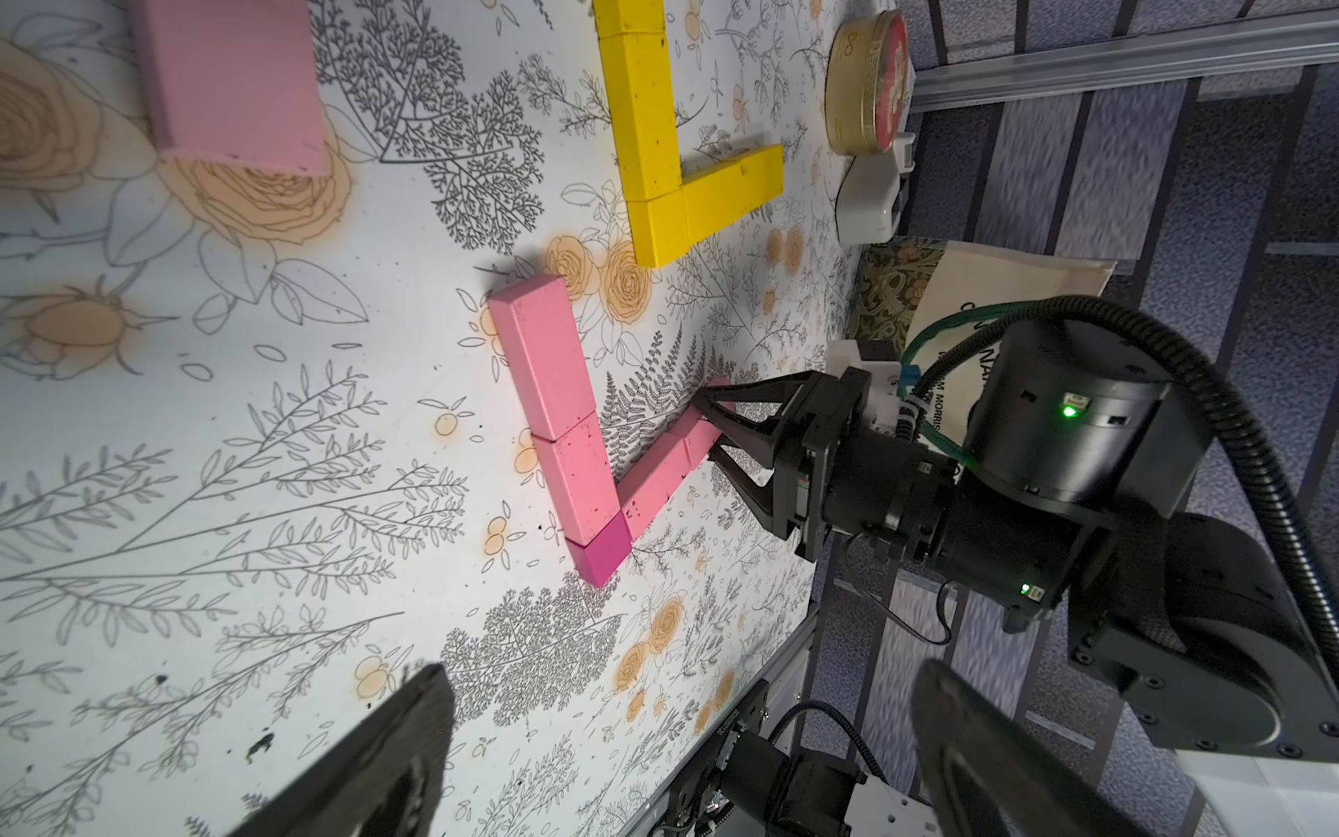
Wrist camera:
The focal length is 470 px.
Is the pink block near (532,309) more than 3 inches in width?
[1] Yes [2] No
2
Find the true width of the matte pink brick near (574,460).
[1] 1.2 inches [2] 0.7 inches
1
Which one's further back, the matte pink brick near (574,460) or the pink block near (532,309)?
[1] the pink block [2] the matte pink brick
2
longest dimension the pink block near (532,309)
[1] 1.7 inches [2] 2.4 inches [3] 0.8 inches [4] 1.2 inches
2
